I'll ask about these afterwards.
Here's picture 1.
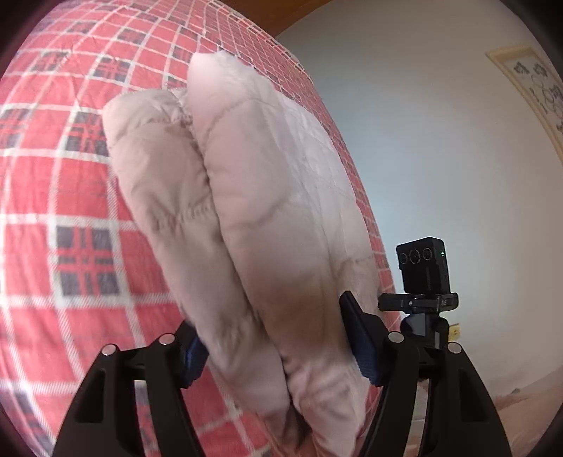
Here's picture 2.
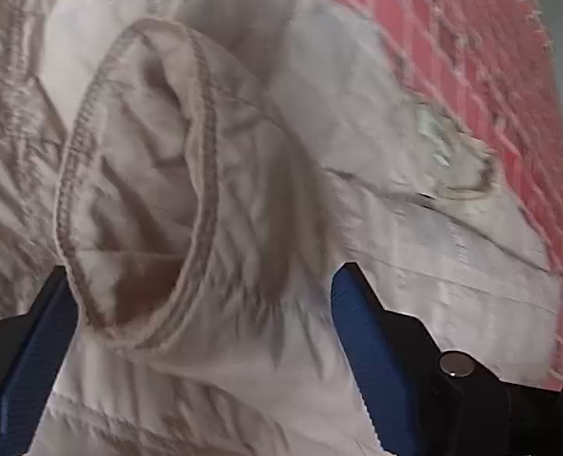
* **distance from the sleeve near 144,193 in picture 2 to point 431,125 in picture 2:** 26.0 cm.
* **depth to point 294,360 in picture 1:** 10.1 cm.
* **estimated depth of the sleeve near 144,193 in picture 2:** 14.2 cm.
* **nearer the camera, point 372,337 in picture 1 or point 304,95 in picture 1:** Point 372,337 in picture 1.
